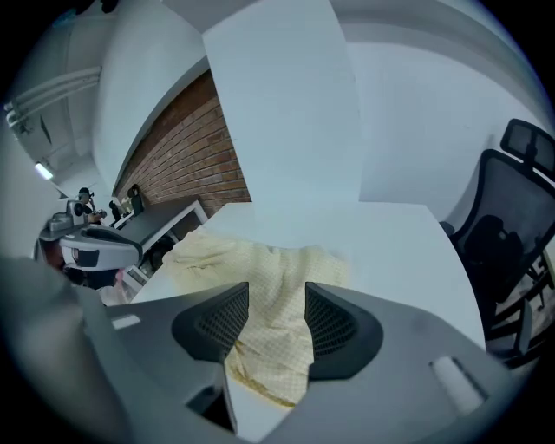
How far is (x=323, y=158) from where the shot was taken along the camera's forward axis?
1.167 feet

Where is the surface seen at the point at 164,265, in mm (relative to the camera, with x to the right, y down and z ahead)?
(-359, 150, 334)

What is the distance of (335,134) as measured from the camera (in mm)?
304

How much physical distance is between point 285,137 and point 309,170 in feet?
0.408

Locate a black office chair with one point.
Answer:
(512, 225)

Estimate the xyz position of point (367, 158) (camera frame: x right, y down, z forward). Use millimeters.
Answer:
(258, -172, 306)

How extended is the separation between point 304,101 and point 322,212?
1.057ft

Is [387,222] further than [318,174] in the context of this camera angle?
No

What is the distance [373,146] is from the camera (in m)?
0.285

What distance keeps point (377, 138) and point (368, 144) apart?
0.040 metres

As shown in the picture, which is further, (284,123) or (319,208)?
(319,208)

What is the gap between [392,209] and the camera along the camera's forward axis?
319 mm

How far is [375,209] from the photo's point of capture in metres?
0.341

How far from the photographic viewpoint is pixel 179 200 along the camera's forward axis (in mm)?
1029

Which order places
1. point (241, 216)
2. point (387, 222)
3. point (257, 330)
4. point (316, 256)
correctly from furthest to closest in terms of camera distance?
point (241, 216) > point (387, 222) > point (316, 256) > point (257, 330)

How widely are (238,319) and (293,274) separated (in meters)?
0.159

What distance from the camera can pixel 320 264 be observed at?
0.234 m

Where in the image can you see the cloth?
(268,348)

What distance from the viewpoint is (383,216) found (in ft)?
1.015
